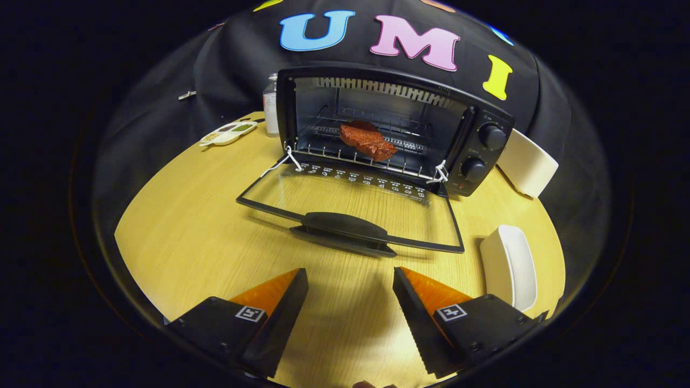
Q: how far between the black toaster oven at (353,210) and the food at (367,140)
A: About 0.104 metres.
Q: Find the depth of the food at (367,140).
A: About 0.211 metres.
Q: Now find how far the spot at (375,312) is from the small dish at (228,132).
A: About 0.541 metres.
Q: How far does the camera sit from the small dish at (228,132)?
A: About 0.363 metres.
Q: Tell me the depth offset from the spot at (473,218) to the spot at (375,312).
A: About -0.101 metres.
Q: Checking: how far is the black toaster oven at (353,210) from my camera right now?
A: About 0.224 metres.
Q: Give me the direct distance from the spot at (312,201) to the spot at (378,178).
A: About 0.102 metres.
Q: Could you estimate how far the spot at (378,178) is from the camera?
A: About 0.253 metres.
